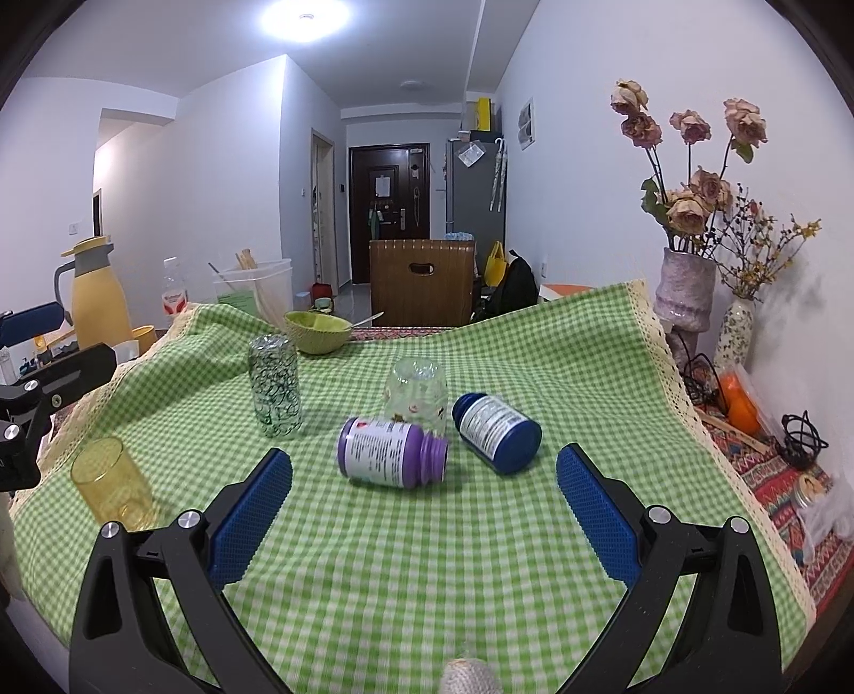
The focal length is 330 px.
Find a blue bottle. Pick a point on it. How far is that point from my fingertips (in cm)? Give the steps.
Where the fingertips would meet: at (427, 444), depth ≈ 12.9 cm
Blue bottle: at (499, 432), depth ≈ 30.3 cm
Forward = object depth - fingertip depth = 30.3 - 12.9 = 17.4 cm
Right of the fingertips ≈ 7.0 cm
Down from the fingertips ≈ 3.9 cm
Total distance = √(forward² + right² + down²) = √(17.4² + 7.0² + 3.9²) = 19.2 cm
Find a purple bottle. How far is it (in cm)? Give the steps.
Pixel: (389, 454)
Opposite edges: (338, 446), (446, 461)
Span in the image = √((446 - 338)² + (461 - 446)²) = 109 px
True span ≈ 10.0 cm
Distance = focal length × true span / span in the image = 330 × 10.0 / 109 = 30.3 cm
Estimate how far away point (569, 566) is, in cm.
20.2
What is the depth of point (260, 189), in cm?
231.8
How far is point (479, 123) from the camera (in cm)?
264.0
